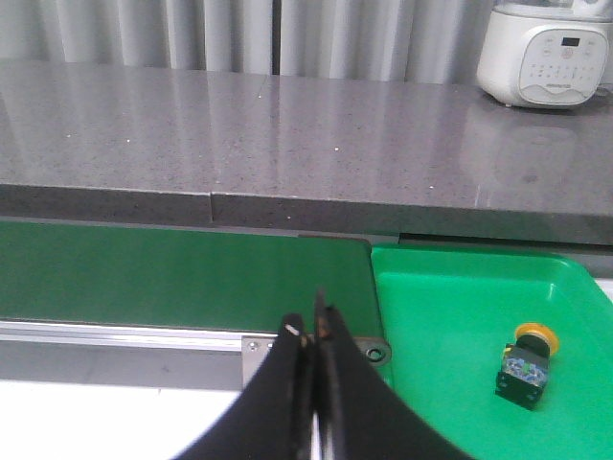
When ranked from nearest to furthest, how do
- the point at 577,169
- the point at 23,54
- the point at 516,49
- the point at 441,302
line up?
the point at 441,302, the point at 577,169, the point at 516,49, the point at 23,54

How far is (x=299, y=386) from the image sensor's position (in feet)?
0.27

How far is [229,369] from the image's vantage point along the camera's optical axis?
1.432ft

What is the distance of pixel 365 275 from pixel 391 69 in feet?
2.47

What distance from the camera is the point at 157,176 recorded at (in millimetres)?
569

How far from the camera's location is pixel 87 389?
41.1 cm

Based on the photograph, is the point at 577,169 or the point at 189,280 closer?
the point at 189,280

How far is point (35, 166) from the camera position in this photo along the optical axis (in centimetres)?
57.7

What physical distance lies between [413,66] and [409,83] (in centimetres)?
6.0

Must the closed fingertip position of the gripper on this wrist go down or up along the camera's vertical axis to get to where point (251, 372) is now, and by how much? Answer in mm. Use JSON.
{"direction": "down", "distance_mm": 96}

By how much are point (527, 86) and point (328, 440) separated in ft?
3.00

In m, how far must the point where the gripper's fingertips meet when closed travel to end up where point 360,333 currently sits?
0.28

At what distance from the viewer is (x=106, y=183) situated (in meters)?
0.55

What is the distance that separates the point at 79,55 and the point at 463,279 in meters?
0.97

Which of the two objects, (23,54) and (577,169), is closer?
(577,169)

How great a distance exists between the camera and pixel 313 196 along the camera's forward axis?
54.3 centimetres

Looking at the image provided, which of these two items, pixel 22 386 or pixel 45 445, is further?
pixel 22 386

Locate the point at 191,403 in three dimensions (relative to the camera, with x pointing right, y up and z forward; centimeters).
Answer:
(-9.6, -15.7, 40.3)

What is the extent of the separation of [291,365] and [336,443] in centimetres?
2.2

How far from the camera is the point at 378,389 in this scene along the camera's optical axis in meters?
0.08

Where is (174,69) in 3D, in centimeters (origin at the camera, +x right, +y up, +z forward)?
(-29.2, 33.8, 107.4)

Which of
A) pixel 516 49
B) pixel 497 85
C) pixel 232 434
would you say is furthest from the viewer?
pixel 497 85

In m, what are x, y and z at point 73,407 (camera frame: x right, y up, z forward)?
(-0.191, -0.156, 0.395)

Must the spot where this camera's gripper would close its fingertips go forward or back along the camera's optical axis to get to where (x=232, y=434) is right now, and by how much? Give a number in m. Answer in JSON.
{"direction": "back", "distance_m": 0.050}

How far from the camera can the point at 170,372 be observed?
1.410ft

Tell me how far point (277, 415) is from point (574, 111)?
3.410 ft

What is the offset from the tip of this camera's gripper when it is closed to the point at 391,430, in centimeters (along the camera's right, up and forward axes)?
(0.9, 0.2, -5.0)
